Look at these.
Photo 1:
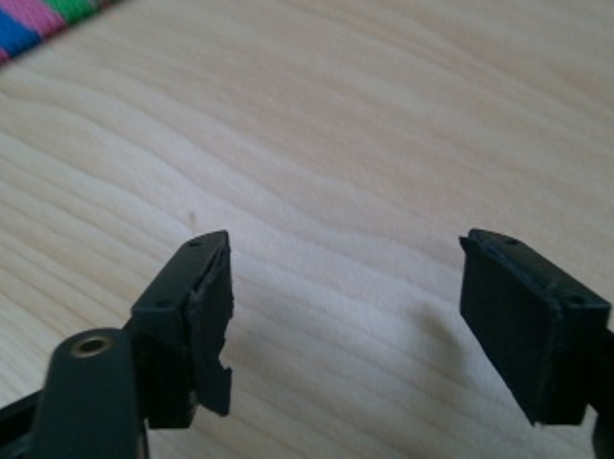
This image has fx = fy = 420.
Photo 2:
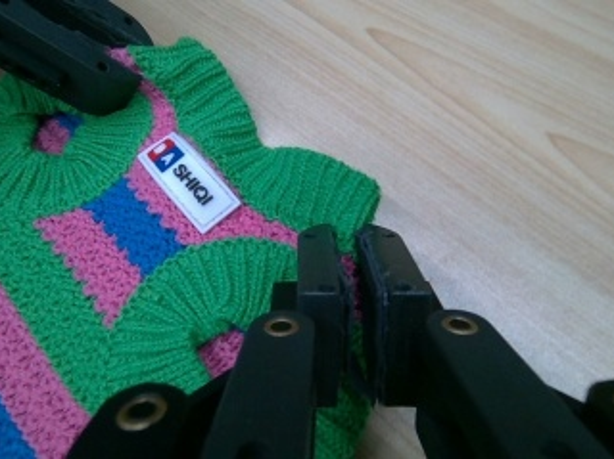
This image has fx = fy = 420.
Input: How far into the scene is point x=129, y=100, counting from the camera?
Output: 13.8 cm
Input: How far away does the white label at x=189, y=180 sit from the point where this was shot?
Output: 12.2 cm
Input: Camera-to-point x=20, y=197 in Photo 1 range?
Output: 13.5 cm
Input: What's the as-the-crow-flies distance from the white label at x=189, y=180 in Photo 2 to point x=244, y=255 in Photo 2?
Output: 3.8 cm
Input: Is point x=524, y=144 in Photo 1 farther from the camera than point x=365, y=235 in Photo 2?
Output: yes
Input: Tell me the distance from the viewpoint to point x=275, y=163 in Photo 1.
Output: 14.2 cm
